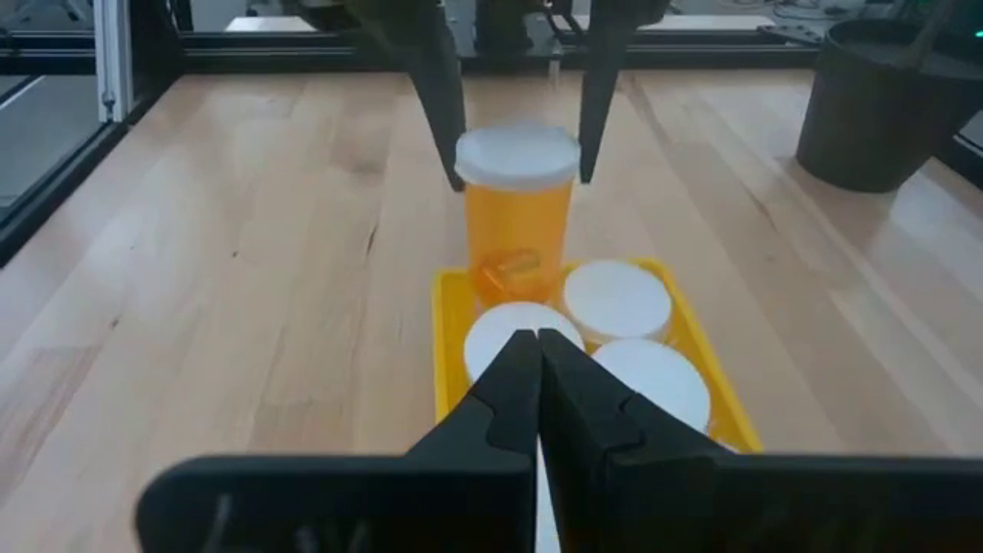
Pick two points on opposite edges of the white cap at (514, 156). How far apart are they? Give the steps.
Actual size ≈ 4.3 cm
Edge pixels: (456, 156), (578, 156)
Size in pixels = 578 - 456 = 122 px
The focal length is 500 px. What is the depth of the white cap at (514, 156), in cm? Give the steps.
Depth = focal length · actual size / size in pixels = 500 · 4.3 / 122 = 17.6 cm
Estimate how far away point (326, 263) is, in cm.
31.8
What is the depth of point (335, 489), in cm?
3.4
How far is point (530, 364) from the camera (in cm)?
8.6
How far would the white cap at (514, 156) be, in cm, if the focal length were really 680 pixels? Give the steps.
Depth = focal length · actual size / size in pixels = 680 · 4.3 / 122 = 24.0 cm
